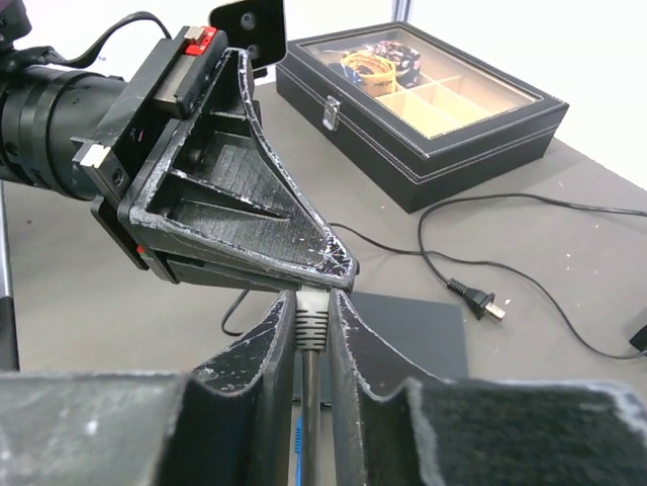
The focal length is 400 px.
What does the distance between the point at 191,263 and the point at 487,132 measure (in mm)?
388

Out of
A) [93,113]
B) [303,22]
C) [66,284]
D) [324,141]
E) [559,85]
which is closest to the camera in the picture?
[93,113]

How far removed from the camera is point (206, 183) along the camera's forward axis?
15.1 centimetres

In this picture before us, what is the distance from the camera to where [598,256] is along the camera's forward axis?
423 mm

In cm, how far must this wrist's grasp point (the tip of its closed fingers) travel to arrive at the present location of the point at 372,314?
18.9

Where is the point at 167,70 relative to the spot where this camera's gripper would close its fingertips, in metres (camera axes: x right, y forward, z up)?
(-0.060, 0.012, 0.092)

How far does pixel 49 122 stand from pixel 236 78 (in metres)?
0.08

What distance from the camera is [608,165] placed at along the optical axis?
1.838ft

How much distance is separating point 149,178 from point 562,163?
0.56 meters

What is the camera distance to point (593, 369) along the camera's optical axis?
33.2 centimetres

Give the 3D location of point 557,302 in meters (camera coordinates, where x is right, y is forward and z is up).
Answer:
(0.226, 0.378, -0.054)

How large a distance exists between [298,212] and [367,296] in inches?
7.77

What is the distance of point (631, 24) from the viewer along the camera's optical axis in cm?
49.0

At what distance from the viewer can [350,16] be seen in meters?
0.74

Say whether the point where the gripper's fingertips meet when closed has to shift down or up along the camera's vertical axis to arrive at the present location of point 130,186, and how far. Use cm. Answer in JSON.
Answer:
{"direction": "up", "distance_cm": 4.2}

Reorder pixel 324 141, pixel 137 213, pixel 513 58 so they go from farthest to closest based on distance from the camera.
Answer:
1. pixel 513 58
2. pixel 324 141
3. pixel 137 213

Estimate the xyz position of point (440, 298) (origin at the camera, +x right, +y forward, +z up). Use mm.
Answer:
(111, 376, -49)

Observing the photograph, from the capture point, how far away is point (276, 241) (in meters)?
0.15

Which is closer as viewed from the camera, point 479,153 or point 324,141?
point 479,153

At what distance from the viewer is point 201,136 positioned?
0.542ft

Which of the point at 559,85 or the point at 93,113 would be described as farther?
the point at 559,85

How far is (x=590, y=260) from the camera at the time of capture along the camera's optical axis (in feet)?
1.37

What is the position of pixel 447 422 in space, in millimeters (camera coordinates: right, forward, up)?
(10, 32, -14)

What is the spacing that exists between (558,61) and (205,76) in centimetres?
60.5

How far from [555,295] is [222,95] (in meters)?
0.36

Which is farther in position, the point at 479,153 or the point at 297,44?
the point at 297,44

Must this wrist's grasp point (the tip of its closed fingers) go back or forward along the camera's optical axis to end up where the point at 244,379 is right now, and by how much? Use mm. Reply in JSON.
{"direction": "back", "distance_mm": 77}
